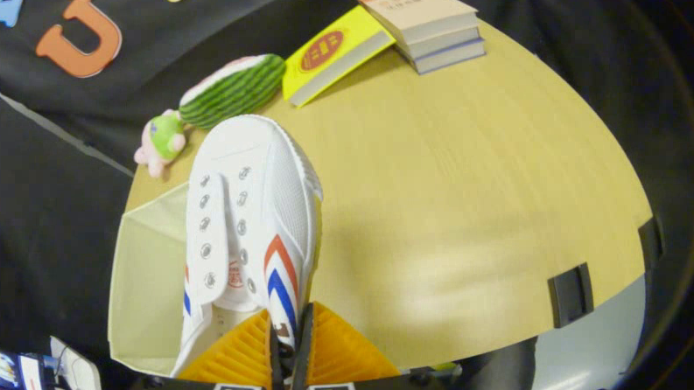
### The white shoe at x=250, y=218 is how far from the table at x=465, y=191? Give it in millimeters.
325

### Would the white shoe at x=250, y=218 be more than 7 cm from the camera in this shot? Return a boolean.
true

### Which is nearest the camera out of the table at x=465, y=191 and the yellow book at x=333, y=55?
table

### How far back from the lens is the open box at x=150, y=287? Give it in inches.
13.7

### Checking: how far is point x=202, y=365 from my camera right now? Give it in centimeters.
7.5

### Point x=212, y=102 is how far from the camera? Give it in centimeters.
53.6

